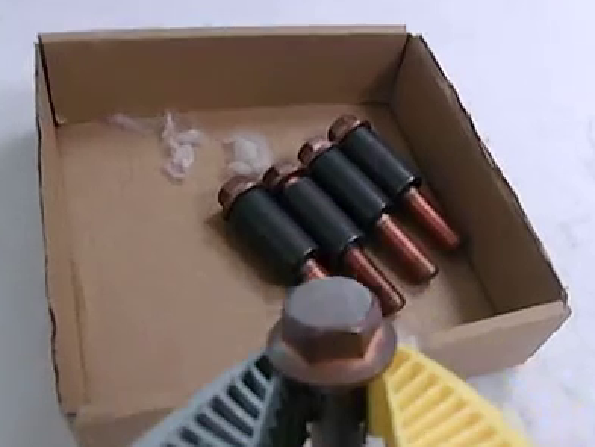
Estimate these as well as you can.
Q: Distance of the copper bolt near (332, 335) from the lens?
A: Estimated at 11.3cm.
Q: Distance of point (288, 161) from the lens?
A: Estimated at 29.9cm.
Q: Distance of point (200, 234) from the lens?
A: Estimated at 27.5cm.
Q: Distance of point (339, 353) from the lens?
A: Estimated at 11.4cm.
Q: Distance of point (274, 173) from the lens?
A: Estimated at 29.1cm.
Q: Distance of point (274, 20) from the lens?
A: Estimated at 37.8cm.
